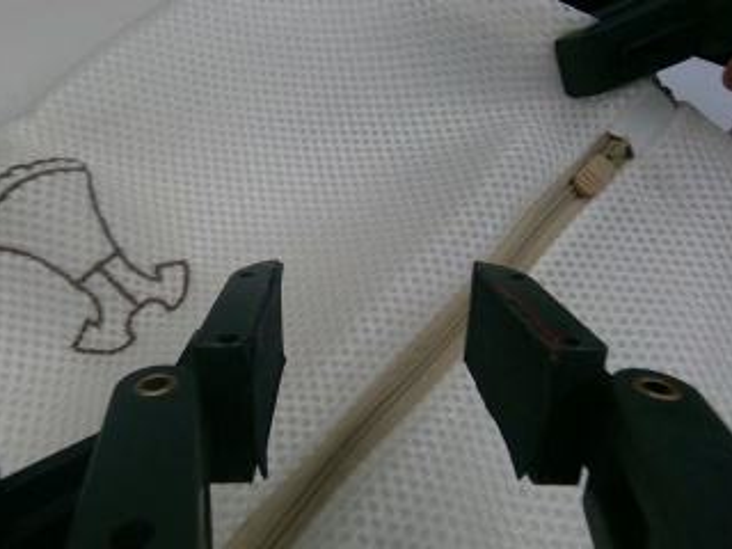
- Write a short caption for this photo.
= A dark gripper hovers over white mesh fabric with a beige zipper.
- how far away is the surface at [698, 154] from the camera in this shot
Give it in millimetres. Just the number.
= 194
- Is the surface at [463, 191] nearer to the camera than the zipper seen at [451, 330], or the other way round?
= zipper seen at [451, 330]
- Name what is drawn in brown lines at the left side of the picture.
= a stitched outline of a clothes hanger or garment-like shape
- farther from camera: the surface at [220, 188] than the surface at [497, 330]?
= Yes
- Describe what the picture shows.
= Dark gripper jaws are poised above a white mesh item that has a beige zipper running diagonally across it and a brown outline design on the left, with another dark gripper-like part at the upper right.
